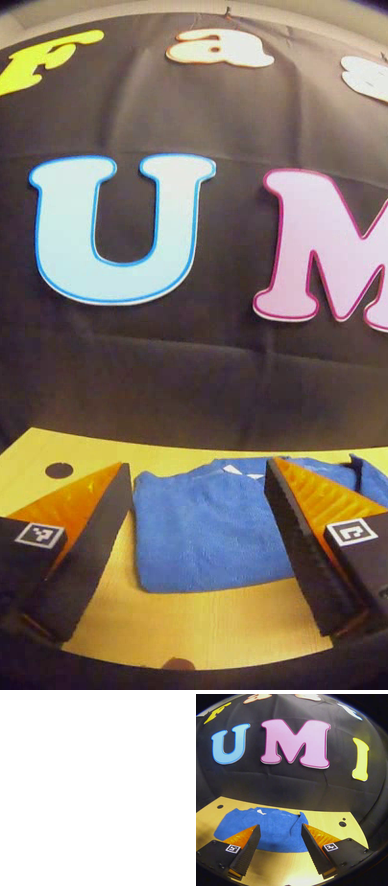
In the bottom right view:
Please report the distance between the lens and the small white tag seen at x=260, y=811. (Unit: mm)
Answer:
476mm.
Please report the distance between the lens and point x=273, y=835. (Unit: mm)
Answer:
319mm.
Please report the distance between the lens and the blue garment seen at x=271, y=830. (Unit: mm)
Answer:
352mm.
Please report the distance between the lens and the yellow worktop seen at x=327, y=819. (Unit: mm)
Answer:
477mm.
